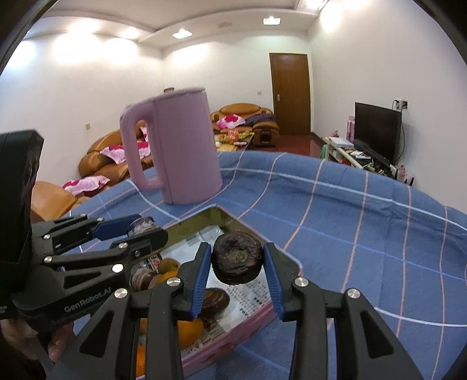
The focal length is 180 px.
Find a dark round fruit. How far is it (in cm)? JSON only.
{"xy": [237, 260], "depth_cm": 11.1}
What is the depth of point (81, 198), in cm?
85.8
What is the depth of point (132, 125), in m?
0.232
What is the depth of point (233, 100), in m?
3.683
